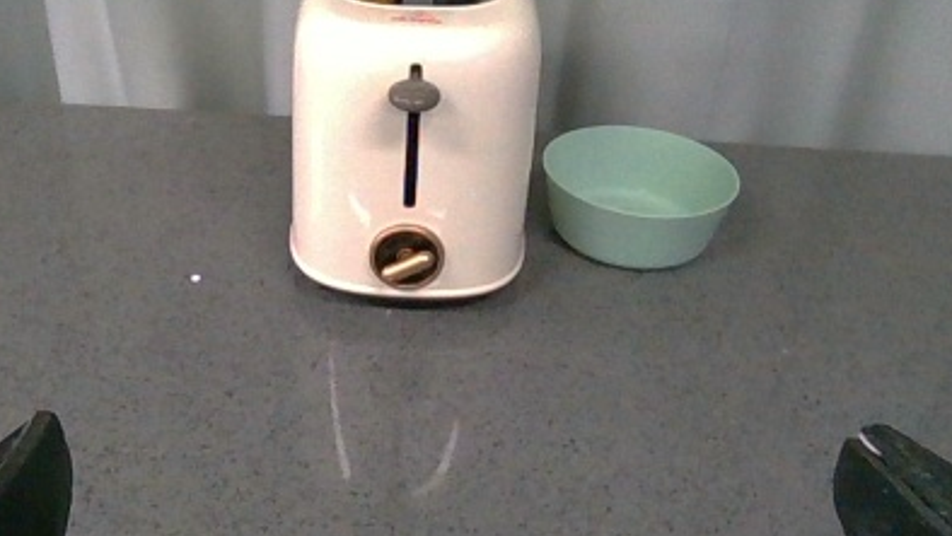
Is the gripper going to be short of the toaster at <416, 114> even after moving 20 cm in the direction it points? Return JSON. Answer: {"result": true}
